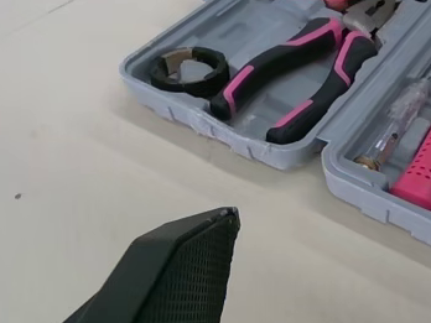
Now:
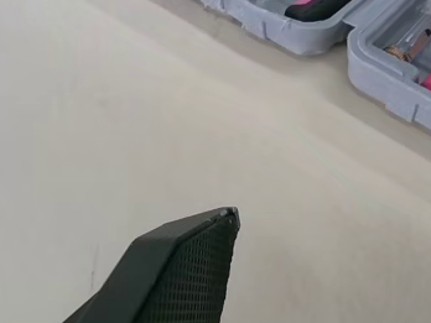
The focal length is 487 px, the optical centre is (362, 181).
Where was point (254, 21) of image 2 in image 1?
[240, 146]
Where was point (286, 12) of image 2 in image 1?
[267, 136]
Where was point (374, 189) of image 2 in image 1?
[356, 292]
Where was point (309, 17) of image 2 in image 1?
[287, 139]
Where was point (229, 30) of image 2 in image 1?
[220, 151]
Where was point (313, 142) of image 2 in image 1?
[300, 253]
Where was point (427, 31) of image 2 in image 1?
[394, 135]
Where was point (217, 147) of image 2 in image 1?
hidden
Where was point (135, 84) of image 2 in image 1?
[141, 216]
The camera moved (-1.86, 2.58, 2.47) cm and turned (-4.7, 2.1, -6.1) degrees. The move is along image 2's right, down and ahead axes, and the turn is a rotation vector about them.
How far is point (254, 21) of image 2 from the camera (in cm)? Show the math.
Match in image 1: (240, 146)
Lens distortion: small
Without the rotation = (240, 146) rotated by (4.7, -2.1, 6.1) degrees = (226, 91)
Shift in y = 91 - 21 = 70 px
Pixels from centre = 91 - 181 = -90 px
Depth = (focal length · move down - pixels from centre · move ahead) / shift = (487 · 2.58 - (-90) · 2.47) / 70 = (1256.46 - (-222.3)) / 70 = 1478.76 / 70 = 21.1 cm
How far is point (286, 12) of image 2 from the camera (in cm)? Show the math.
Match in image 1: (267, 136)
Lens distortion: small
Without the rotation = (267, 136) rotated by (4.7, -2.1, 6.1) degrees = (255, 84)
Shift in y = 84 - 12 = 72 px
Pixels from centre = 84 - 181 = -97 px
Depth = (focal length · move down - pixels from centre · move ahead) / shift = (487 · 2.58 - (-97) · 2.47) / 72 = (1256.46 - (-239.59)) / 72 = 1496.05 / 72 = 20.8 cm
